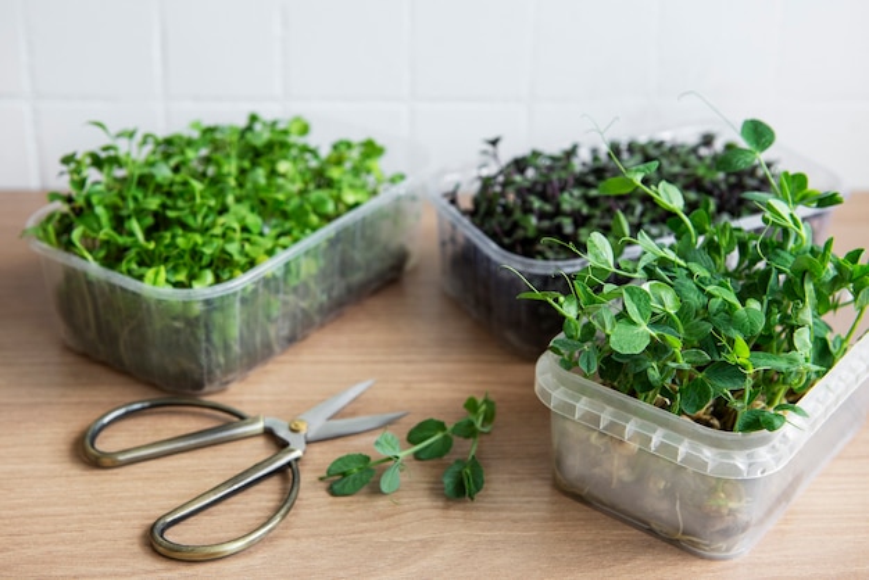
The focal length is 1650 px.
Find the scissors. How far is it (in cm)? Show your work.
Pixel: (247, 478)
Edges: (89, 461), (403, 414)
Size in the image = sqrt((403 - 89)^2 + (461 - 414)^2) = 317 px
Real size ≈ 12.7 cm
Depth = focal length * real size / size in the image = 1650 * 12.7 / 317 = 66.1 cm
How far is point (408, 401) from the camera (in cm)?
70.4
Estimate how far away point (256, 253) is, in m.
0.70
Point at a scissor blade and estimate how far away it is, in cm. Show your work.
Pixel: (351, 426)
Edges: (307, 437), (406, 414)
Size in the image = sqrt((406 - 307)^2 + (437 - 414)^2) = 102 px
Real size ≈ 4.1 cm
Depth = focal length * real size / size in the image = 1650 * 4.1 / 102 = 66.3 cm
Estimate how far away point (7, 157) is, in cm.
89.3
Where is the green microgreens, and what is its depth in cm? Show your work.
Pixel: (204, 197)
Edges: (32, 231), (399, 175)
Size in the image = sqrt((399 - 32)^2 + (231 - 175)^2) = 371 px
Real size ≈ 16.5 cm
Depth = focal length * real size / size in the image = 1650 * 16.5 / 371 = 73.4 cm
